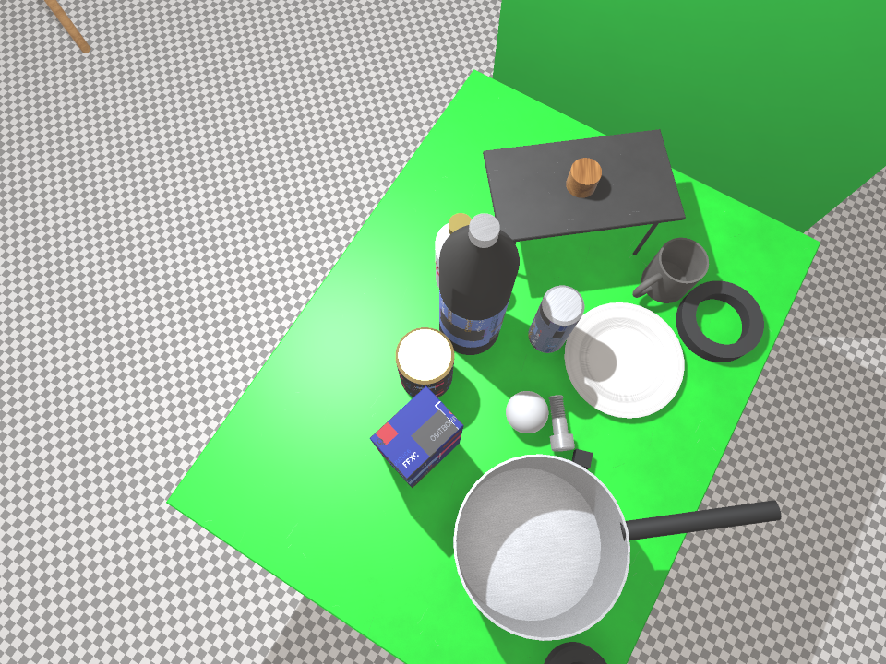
how much further back is the spot at <170, 78> compared to the bolt located at <559, 426>
A: 1649 mm
B: 1051 mm
C: 669 mm
-> B
which is deeper the block located at <582, 457> or the spot at <717, 599>
A: the block located at <582, 457>
B: the spot at <717, 599>
-> B
Does the camera see the can located at <556, 318> from a shorter distance than the spot at <484, 80>?
A: Yes
B: No
-> A
How much depth separates the spot at <530, 346> from the spot at <841, 651>?
A: 534 mm
B: 998 mm
-> A
What's the distance to the spot at <143, 372> from the camera position?
A: 3027 mm
B: 5643 mm
C: 1623 mm
-> C
what depth is the spot at <577, 206> at
A: 3775 mm
B: 823 mm
C: 1762 mm
-> B
